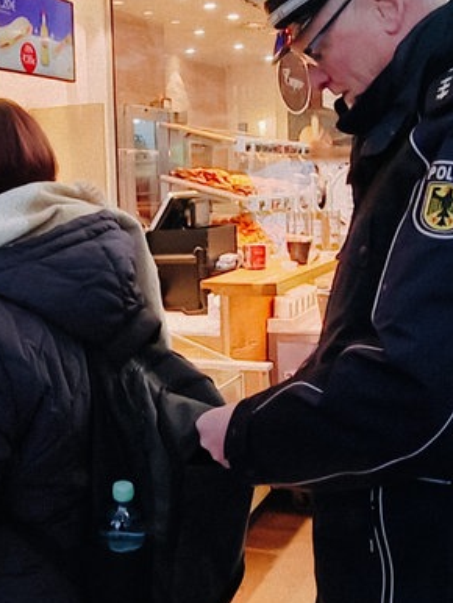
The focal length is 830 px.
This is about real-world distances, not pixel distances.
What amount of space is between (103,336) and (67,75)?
200 inches

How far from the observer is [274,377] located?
366 cm

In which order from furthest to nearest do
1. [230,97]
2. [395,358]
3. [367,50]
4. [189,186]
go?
[230,97] > [189,186] > [367,50] > [395,358]

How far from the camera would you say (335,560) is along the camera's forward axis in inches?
48.1

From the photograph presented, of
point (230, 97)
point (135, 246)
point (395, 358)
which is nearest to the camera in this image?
point (395, 358)

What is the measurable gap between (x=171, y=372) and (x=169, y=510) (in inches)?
9.1

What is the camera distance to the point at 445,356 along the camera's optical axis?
0.97 meters

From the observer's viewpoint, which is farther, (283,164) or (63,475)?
(283,164)

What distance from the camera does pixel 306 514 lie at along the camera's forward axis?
4219 mm

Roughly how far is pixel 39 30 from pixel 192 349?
3.28 metres

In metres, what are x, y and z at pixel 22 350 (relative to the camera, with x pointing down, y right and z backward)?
(0.07, -0.30, -1.23)

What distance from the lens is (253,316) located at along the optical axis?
11.6 ft

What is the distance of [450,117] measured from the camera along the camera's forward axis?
3.37 ft

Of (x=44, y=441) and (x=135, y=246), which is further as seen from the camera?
(x=135, y=246)

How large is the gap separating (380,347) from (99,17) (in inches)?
284

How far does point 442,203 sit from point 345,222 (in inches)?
160

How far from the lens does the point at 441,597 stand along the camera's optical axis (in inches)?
44.2

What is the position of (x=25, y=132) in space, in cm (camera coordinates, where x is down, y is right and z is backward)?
(-29, -34, -140)

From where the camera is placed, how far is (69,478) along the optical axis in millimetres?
1321

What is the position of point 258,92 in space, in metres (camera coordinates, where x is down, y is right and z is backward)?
(-2.15, 0.33, -8.49)

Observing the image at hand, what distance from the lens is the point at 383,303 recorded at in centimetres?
102

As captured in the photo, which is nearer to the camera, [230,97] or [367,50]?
[367,50]

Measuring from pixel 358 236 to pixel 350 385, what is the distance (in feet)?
0.79
